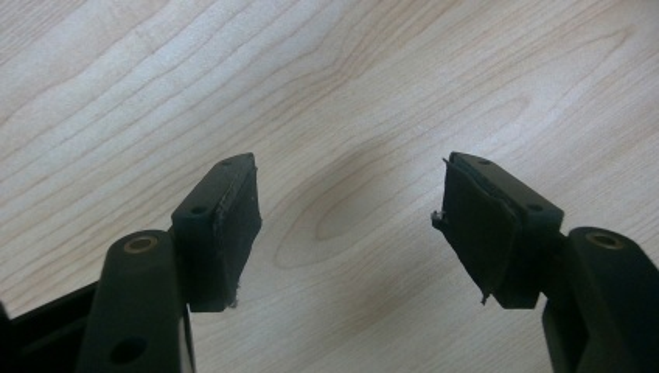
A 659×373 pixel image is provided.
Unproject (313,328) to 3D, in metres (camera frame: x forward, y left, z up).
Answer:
(0.151, 0.007, -0.064)

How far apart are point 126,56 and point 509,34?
6.17 inches

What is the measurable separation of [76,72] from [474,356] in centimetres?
21.1

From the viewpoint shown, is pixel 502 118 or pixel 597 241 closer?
pixel 597 241

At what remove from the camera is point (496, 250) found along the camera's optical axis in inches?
3.16

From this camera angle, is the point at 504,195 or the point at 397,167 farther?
the point at 397,167

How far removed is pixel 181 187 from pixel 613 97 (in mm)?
186

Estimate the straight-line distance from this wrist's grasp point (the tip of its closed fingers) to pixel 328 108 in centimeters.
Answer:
4.3

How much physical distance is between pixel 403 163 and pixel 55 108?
5.77 inches

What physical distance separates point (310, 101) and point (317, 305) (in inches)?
3.49

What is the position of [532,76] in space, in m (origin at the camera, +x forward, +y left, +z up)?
(0.139, -0.084, 0.046)

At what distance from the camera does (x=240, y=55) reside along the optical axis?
0.137m

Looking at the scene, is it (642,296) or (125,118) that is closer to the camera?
(642,296)

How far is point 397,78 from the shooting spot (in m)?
0.139

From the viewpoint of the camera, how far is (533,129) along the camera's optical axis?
142mm

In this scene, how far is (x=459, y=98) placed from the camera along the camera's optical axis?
14.0 centimetres

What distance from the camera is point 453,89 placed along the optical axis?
140 mm

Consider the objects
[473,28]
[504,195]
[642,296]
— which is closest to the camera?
[642,296]

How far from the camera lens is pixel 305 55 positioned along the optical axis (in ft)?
0.451

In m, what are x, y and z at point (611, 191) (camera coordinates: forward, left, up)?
(0.145, -0.122, -0.002)

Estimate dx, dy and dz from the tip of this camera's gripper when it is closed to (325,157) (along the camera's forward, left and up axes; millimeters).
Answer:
(35, 6, 8)

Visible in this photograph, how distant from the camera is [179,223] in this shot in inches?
2.85

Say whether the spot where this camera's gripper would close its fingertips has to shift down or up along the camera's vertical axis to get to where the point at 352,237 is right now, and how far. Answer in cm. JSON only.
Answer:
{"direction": "down", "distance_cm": 2.6}

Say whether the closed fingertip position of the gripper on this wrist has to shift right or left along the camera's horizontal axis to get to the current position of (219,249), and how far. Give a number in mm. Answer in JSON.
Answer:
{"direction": "left", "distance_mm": 29}

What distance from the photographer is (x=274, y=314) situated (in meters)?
0.150

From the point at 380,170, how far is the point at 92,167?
0.121 meters

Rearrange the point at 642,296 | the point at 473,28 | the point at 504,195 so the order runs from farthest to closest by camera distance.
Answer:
the point at 473,28, the point at 504,195, the point at 642,296
